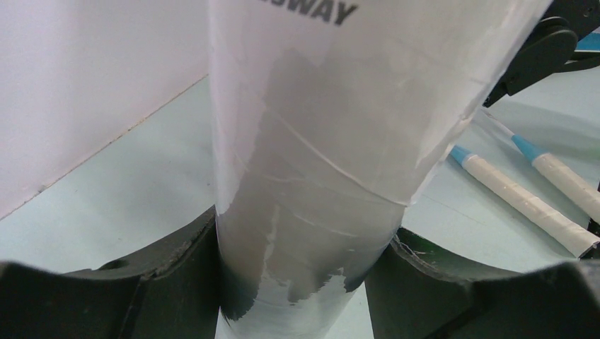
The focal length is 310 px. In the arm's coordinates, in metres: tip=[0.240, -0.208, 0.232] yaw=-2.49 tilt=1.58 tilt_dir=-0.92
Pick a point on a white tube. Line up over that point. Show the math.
White tube: at (569, 183)
Going straight down, the gripper lands at: (329, 323)
Error right in the picture ≈ 0.301 m
Error up in the picture ≈ 0.138 m
Picture right, in the arm's axes = (cos(yaw), sin(yaw)) = (cos(-2.49), sin(-2.49)) = (-0.795, -0.606)
Picture up, in the arm's axes = (-sin(yaw), cos(yaw)) = (0.606, -0.795)
Move = error right × picture right + error up × picture up = 0.301 × (-0.795, -0.606) + 0.138 × (0.606, -0.795) = (-0.156, -0.292) m
Target = tip + move = (0.240, -0.208) + (-0.156, -0.292) = (0.084, -0.500) m
Length of the move = √((-0.156)² + (-0.292)²) = 0.331 m
Lined up to begin with (within 0.02 m)? 0.331 ≥ 0.02, so no
